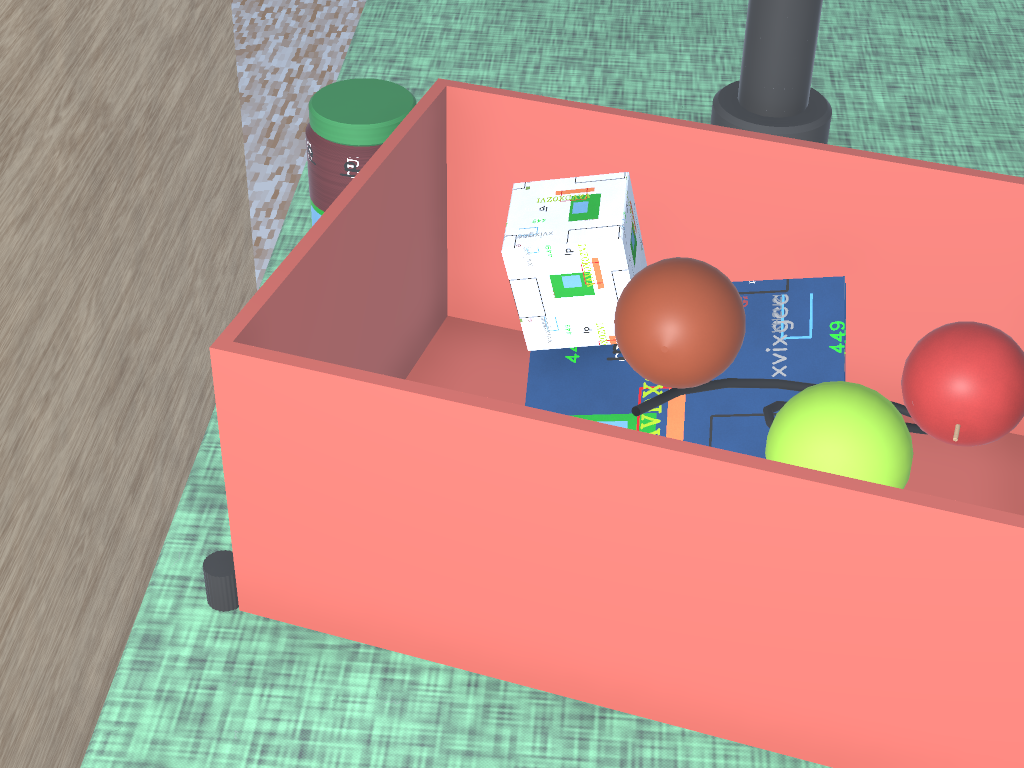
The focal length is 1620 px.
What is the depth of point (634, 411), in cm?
80.5
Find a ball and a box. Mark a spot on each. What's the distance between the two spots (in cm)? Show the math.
Ball: pixel (679, 322), depth ~ 79.0 cm
Box: pixel (571, 257), depth ~ 88.0 cm
Offset across the image ~ 6.3 cm
Depth offset = 88.0 - 79.0 = 9.0 cm
Straight-line distance = sqrt(offset across the image**2 + depth offset**2) = sqrt(6.3**2 + 9.0**2) = 11.0 cm
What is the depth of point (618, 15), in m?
1.47
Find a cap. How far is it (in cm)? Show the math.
Location: (220, 581)
Edge pixels: (216, 551), (223, 611)
Apparent size = sqrt((223 - 216)**2 + (611 - 551)**2) = 60 px
Physical size ~ 3.2 cm
Distance = focal length * physical size / apparent size = 1620 * 3.2 / 60 = 86.4 cm
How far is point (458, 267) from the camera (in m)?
1.05
